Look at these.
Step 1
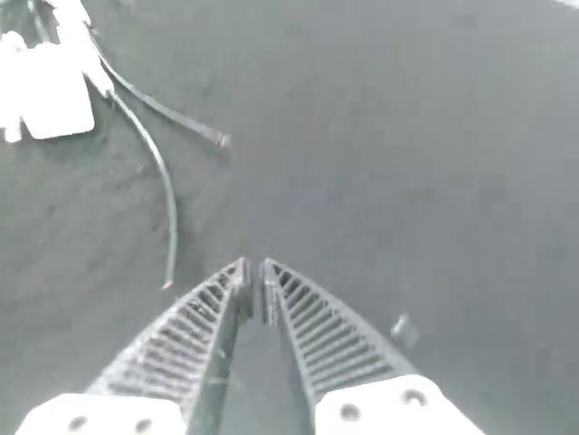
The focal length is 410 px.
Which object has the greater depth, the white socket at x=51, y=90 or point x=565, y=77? Point x=565, y=77, by depth.
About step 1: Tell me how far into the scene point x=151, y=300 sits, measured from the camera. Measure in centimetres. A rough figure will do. Maybe 18 cm.
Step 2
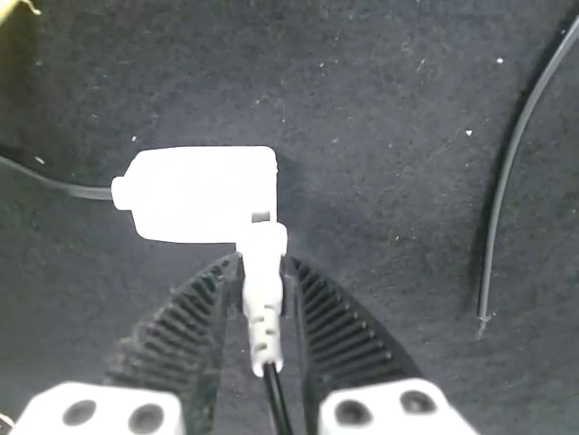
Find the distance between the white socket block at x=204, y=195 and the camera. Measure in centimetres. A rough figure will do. About 13 cm from the camera.
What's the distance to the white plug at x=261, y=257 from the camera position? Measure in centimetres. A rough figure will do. Estimated at 13 cm.
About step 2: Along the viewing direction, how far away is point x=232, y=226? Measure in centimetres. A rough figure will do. That's 14 cm.
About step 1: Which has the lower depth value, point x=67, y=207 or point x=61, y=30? It's point x=67, y=207.
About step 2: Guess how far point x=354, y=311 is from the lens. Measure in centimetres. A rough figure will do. 10 cm.
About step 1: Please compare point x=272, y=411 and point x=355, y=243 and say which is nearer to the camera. Point x=272, y=411.
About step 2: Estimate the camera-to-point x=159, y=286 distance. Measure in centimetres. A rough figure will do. 18 cm, roughly.
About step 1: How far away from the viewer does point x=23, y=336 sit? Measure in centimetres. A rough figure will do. Depth: 16 cm.
